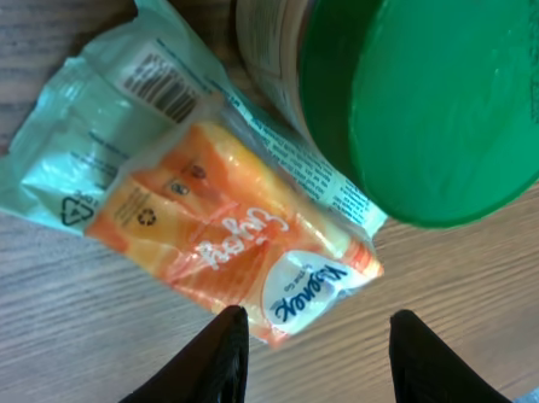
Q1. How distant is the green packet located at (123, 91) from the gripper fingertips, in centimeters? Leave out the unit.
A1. 8.4

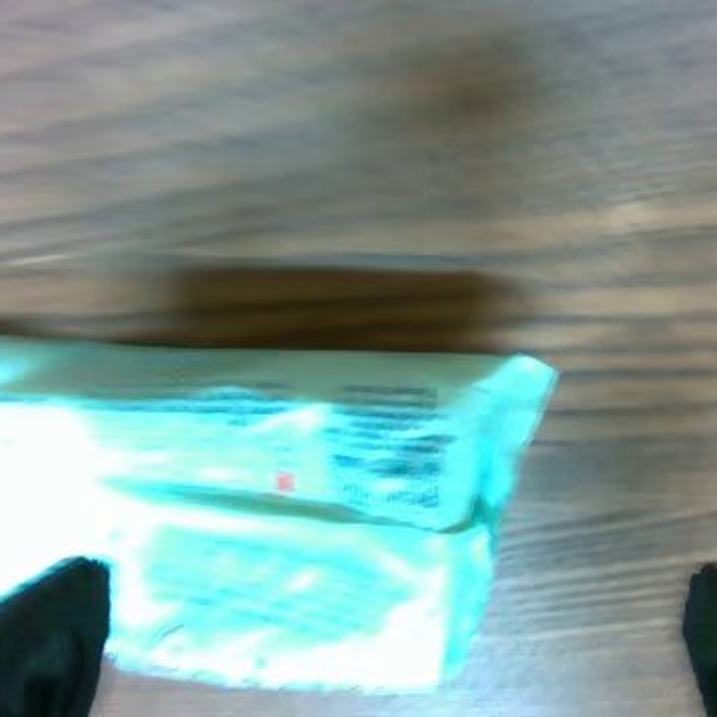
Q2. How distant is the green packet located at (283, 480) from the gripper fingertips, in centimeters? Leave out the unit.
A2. 3.1

